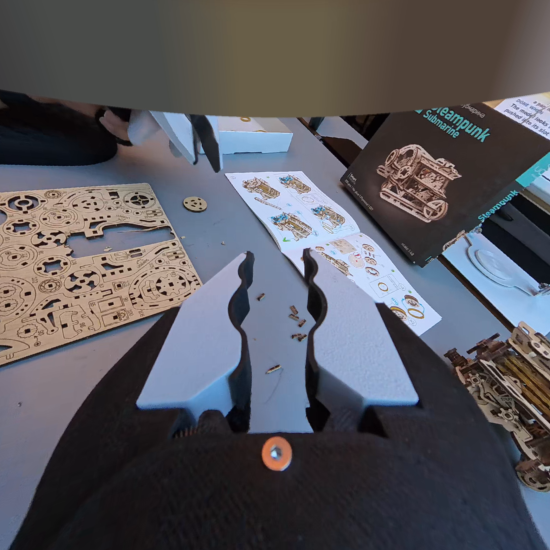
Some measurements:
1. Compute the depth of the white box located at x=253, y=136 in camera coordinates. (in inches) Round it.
~16 in
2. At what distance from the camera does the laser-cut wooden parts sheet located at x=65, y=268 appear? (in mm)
~204 mm
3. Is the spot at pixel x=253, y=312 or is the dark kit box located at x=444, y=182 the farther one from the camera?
The dark kit box located at x=444, y=182
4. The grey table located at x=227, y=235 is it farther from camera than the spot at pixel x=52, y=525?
Yes
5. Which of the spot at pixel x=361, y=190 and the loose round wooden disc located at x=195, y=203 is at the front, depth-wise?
The loose round wooden disc located at x=195, y=203
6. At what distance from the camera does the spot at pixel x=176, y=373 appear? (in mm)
~71 mm
